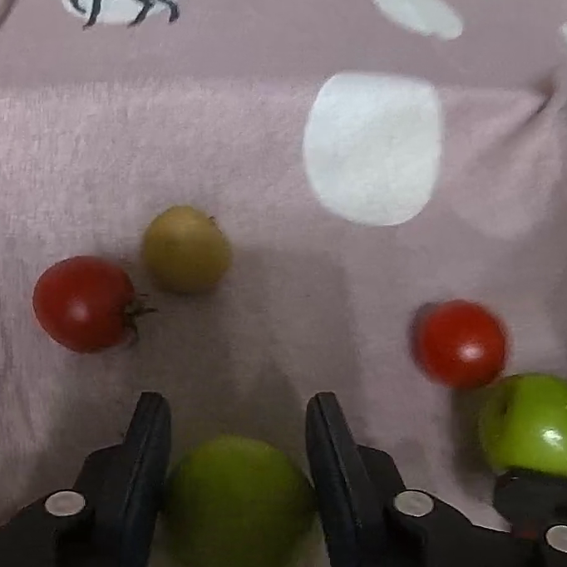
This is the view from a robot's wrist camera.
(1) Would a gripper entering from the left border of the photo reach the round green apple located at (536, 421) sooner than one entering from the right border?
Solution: No
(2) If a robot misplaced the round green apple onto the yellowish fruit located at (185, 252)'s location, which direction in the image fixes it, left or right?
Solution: Right
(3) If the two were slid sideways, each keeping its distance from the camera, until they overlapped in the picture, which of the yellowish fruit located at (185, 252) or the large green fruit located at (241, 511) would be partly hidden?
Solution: The yellowish fruit
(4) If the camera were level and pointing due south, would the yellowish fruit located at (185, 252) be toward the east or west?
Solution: East
